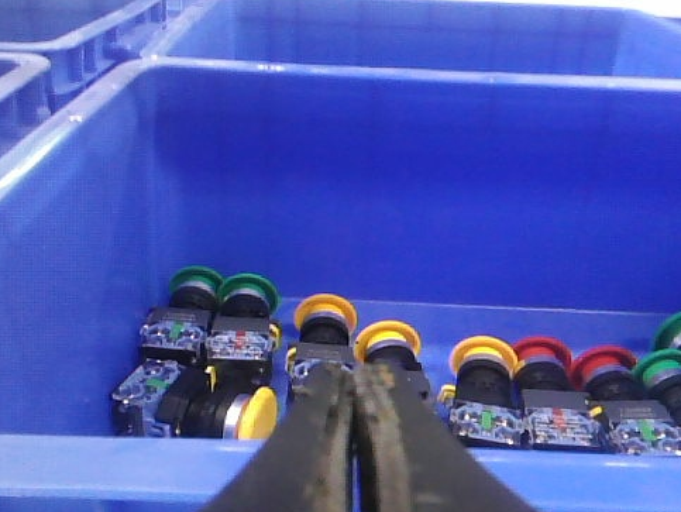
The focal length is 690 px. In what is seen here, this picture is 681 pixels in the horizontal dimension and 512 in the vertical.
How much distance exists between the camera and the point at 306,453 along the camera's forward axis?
83 mm

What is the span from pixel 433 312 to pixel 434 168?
102 millimetres

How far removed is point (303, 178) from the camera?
43.3 centimetres

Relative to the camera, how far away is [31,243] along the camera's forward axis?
263 millimetres

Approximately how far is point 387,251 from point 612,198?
0.148 m

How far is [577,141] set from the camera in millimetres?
426

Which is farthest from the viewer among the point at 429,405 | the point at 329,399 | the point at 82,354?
the point at 429,405

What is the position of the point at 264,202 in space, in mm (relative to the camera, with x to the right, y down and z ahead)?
(-48, -34, 440)

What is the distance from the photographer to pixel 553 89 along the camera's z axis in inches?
16.15

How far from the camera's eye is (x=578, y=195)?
1.454 feet

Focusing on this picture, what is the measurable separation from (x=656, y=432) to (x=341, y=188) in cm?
22.2

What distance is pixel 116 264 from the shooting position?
0.356 meters

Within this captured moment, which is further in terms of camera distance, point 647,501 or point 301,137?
point 301,137

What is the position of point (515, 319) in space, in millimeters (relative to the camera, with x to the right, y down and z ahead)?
(119, 43, 473)

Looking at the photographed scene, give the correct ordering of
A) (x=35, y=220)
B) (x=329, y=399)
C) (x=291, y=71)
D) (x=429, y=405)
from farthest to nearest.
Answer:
(x=291, y=71), (x=429, y=405), (x=35, y=220), (x=329, y=399)

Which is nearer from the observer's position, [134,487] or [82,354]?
[134,487]

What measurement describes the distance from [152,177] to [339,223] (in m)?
0.118

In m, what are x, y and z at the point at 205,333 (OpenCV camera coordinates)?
(-0.076, 0.044, 0.392)

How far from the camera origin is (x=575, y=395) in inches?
14.34

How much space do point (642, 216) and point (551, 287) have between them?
7.3 centimetres

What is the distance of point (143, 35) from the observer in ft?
1.868

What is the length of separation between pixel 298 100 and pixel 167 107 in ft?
0.251

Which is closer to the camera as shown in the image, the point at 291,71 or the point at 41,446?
the point at 41,446
